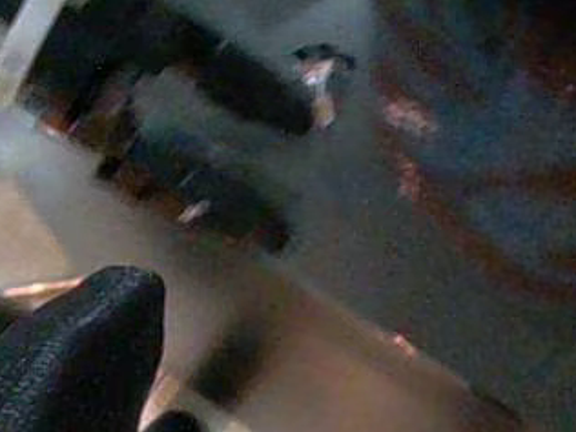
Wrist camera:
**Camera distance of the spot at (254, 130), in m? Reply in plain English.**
The spot at (254, 130) sits 0.330 m from the camera.

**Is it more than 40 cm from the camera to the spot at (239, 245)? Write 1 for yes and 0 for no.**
0

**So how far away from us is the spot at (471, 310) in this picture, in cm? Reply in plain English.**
From the viewpoint of this photo, the spot at (471, 310) is 28.9 cm away.

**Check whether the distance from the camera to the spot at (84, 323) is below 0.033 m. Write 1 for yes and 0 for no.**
0

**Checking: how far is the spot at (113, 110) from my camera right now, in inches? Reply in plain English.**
Along the camera's viewing axis, the spot at (113, 110) is 10.5 in out.

